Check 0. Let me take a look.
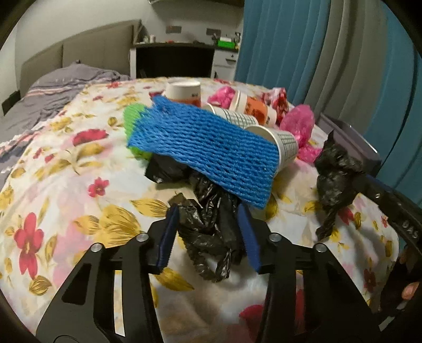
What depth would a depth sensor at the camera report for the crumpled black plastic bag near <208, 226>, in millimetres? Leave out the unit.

113

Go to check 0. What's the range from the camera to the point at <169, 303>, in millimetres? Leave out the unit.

89

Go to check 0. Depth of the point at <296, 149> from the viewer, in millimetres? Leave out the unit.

201

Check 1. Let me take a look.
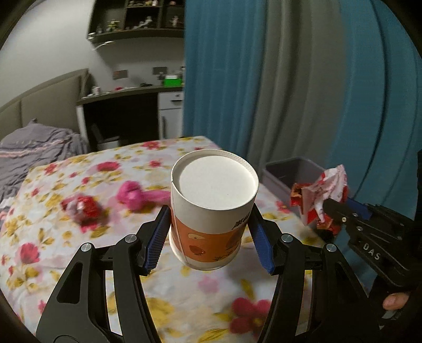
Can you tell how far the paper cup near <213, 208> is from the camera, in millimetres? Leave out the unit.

78

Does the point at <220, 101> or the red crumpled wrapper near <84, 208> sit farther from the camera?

point at <220, 101>

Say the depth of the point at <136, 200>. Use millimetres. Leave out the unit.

275

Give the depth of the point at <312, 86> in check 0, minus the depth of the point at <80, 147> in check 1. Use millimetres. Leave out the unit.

-430

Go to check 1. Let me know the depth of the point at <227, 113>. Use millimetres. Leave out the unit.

749

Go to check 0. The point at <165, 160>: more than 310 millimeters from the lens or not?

nope

